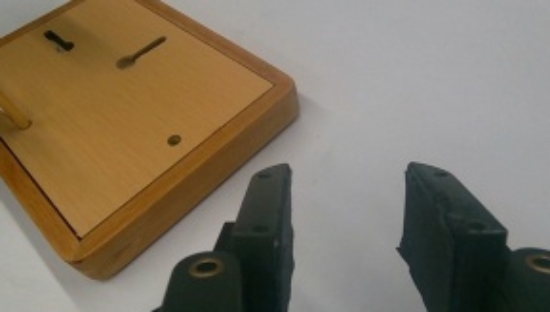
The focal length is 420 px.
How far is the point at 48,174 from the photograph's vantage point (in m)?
0.183

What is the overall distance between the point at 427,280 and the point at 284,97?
0.125 metres

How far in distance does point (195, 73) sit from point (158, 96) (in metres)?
0.021

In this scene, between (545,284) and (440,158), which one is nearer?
(545,284)

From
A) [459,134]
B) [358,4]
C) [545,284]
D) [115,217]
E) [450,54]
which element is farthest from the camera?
[358,4]

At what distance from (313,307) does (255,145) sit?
7.7 centimetres

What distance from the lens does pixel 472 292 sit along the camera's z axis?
0.068 metres

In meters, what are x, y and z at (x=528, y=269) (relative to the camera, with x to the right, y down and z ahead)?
(0.040, 0.018, 0.061)

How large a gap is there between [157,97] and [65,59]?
67mm

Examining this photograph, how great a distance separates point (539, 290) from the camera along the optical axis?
0.057 meters

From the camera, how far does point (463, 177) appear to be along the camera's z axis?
6.79 inches

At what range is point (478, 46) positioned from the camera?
8.64 inches

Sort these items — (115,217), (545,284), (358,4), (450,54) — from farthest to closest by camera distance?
(358,4), (450,54), (115,217), (545,284)

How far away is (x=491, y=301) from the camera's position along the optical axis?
0.068 meters

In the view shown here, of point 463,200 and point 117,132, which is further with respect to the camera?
point 117,132

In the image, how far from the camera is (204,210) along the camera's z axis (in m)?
0.185

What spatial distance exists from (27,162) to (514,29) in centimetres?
25.6

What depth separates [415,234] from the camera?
0.280 feet

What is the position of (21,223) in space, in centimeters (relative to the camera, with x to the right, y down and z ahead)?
(-11.5, 3.1, 19.9)

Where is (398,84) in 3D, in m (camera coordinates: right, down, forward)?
(0.065, -0.037, 0.212)

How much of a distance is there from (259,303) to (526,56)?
0.687 ft

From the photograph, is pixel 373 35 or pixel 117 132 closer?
pixel 117 132

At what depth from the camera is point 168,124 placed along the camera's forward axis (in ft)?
0.622
